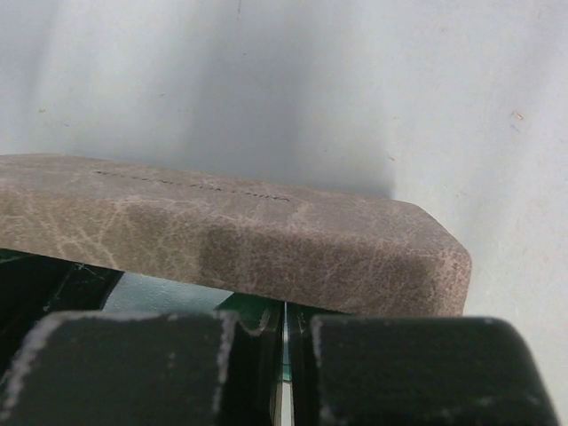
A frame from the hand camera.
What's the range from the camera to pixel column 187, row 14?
16 cm from the camera.
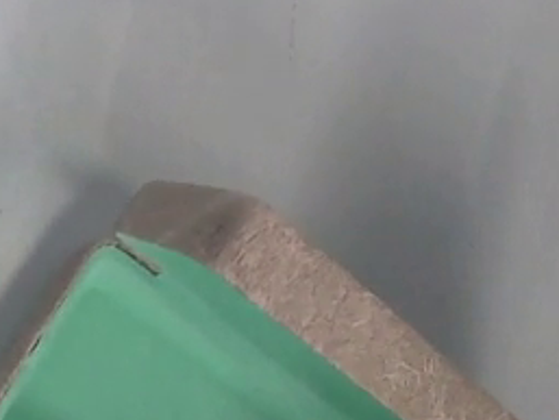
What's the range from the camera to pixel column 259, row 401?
24 cm from the camera.
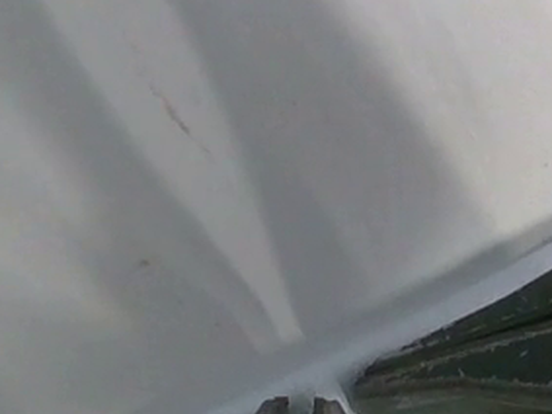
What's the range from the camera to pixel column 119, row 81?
15 cm from the camera.
